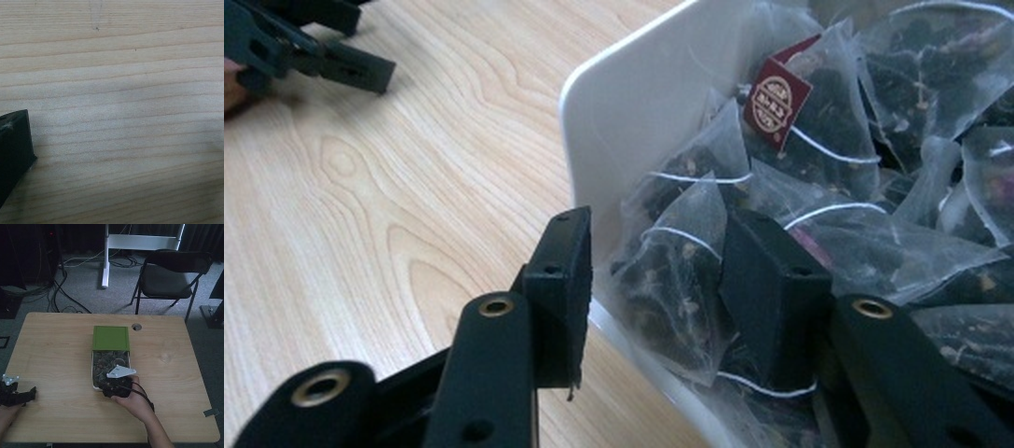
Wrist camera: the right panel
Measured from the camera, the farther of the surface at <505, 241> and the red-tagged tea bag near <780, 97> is the surface at <505, 241>.
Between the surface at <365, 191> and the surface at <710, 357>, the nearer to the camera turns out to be the surface at <710, 357>.
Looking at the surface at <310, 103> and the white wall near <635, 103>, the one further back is the surface at <310, 103>.
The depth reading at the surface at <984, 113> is 0.10 meters.
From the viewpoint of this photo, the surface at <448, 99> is 0.27 meters away.
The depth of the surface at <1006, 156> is 0.10 meters.
